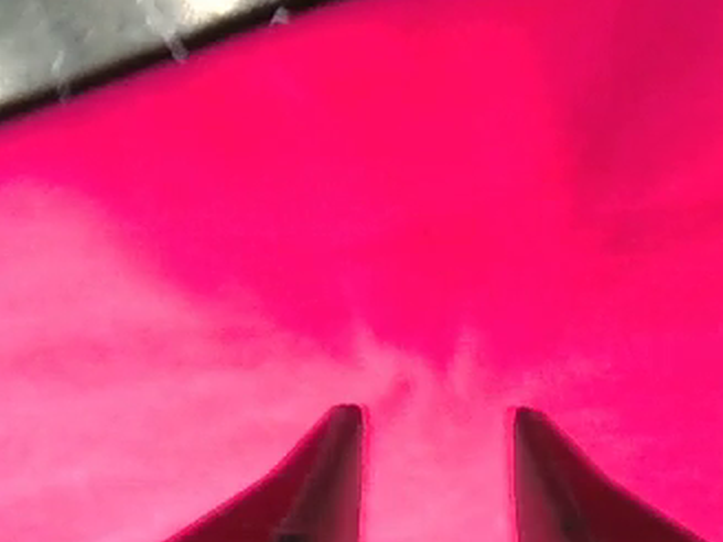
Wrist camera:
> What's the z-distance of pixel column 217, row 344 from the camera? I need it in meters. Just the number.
0.17
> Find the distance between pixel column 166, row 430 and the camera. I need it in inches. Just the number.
7
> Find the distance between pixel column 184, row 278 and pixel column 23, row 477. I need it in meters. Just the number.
0.08
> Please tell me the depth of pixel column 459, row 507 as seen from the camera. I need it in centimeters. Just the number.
19
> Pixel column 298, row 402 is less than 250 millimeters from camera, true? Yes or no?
yes
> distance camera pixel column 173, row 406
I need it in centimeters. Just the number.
18
